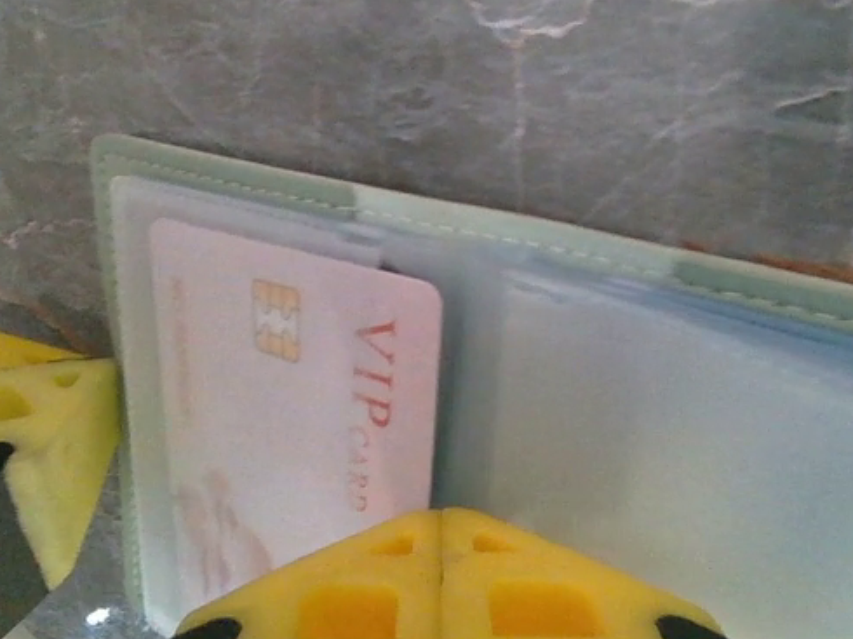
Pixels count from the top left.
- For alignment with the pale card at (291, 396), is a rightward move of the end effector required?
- no
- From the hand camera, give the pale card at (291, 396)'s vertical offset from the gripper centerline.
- Offset is 0.9 cm up.
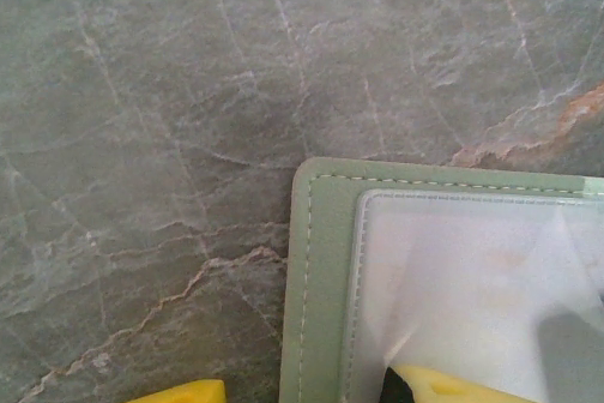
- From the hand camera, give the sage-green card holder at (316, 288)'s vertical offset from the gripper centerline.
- Offset is 1.8 cm up.
